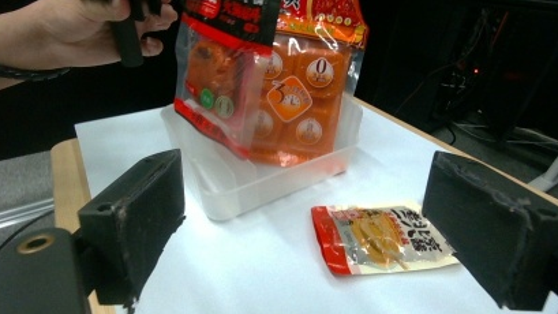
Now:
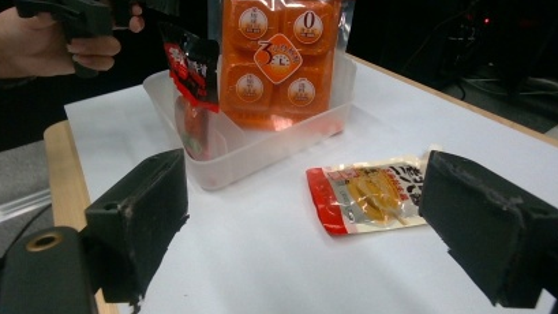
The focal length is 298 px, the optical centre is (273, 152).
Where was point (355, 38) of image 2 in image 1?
hidden
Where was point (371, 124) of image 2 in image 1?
[373, 166]
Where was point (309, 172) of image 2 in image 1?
[313, 210]
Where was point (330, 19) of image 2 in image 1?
[341, 67]
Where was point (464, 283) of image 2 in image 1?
out of view
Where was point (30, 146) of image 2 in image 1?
[22, 158]
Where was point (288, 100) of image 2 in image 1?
[296, 138]
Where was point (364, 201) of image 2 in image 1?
[367, 242]
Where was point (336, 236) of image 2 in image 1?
[339, 276]
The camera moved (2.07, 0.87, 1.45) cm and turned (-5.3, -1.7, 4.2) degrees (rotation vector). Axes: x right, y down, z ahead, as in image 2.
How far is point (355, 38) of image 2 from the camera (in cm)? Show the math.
In image 1: hidden, so can't triangulate
Estimated depth ≈ 149.9 cm
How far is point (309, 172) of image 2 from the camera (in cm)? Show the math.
In image 1: (313, 210)
Lens distortion: small
With the camera's turn undone = (313, 210) rotated by (5.3, 1.7, -4.2) degrees = (325, 179)
Shift in x = 325 − 309 = 16 px
Pixels from centre = 325 − 273 = 52 px
Depth = (focal length × move right − pixels from centre × move ahead) / shift = (298 × 2.07 − 52 × 1.45) / 16 = (616.86 − 75.4) / 16 = 541.46 / 16 = 33.8 cm
